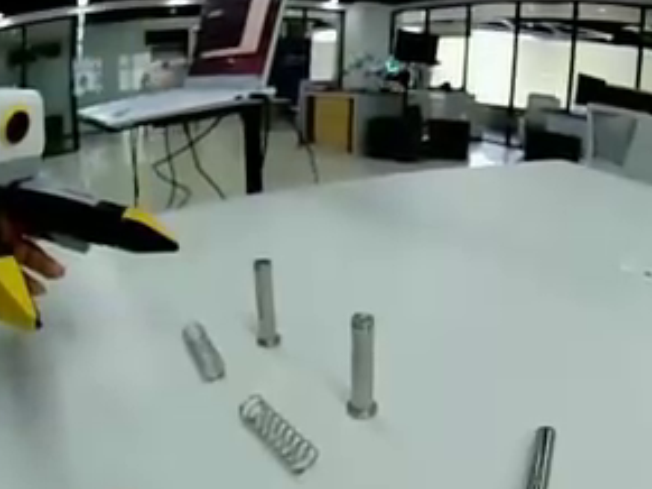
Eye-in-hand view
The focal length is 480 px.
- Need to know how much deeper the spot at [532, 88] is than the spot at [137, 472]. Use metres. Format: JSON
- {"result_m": 4.652}
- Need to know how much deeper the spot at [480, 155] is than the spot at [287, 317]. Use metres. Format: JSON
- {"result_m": 4.262}
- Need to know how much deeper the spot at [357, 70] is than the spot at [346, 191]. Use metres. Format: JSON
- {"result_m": 4.583}
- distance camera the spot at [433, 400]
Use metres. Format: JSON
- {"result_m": 0.257}
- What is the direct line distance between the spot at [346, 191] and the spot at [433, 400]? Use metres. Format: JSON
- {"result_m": 0.515}
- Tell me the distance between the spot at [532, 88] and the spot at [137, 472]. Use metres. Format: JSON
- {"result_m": 5.576}
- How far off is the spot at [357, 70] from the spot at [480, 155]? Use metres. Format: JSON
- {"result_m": 1.798}
